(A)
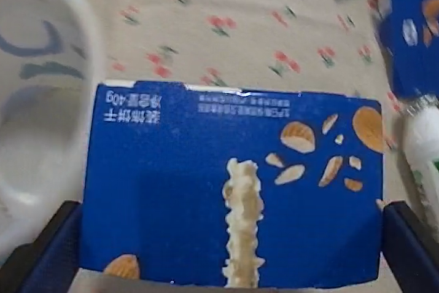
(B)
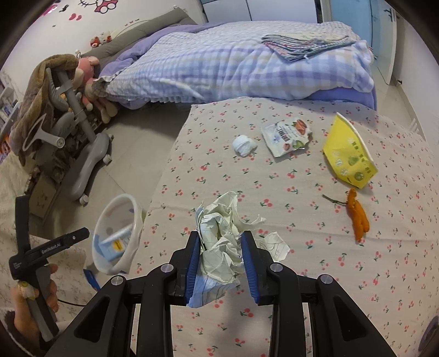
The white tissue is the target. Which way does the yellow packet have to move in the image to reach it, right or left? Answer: left
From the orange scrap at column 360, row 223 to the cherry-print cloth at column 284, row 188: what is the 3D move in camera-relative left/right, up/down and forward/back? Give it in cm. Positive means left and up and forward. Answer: 9.5, 4.8, 7.4
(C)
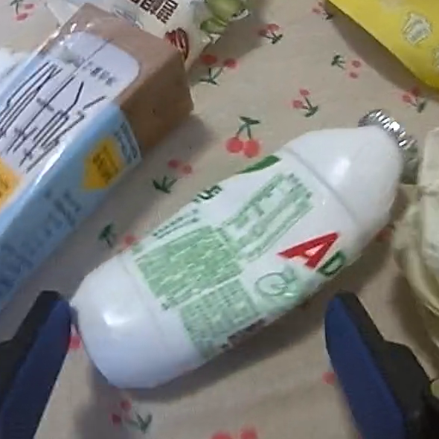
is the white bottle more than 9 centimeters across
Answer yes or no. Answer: no
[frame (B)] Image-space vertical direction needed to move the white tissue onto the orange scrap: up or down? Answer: down
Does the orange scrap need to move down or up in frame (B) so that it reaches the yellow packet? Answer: up
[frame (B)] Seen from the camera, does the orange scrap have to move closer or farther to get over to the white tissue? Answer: farther
